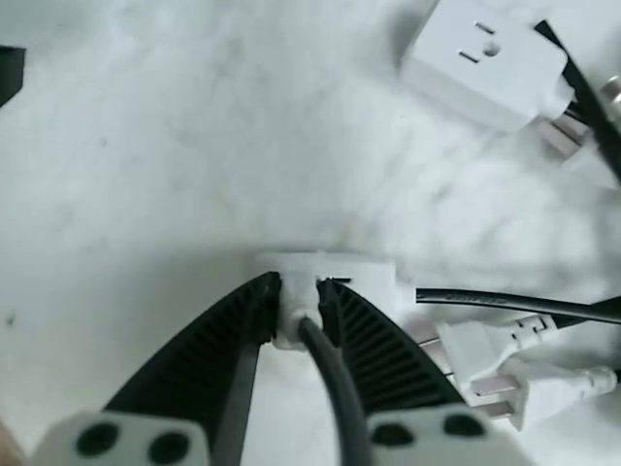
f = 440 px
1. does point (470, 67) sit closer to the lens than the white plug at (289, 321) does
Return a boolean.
False
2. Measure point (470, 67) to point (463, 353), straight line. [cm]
Approx. 9.5 centimeters.
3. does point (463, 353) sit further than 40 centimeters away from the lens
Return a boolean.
False
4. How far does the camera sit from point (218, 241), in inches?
Approx. 6.7 inches.
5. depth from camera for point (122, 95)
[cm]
Approx. 17.6 centimeters.
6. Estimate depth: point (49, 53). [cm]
Approx. 17.8 centimeters.
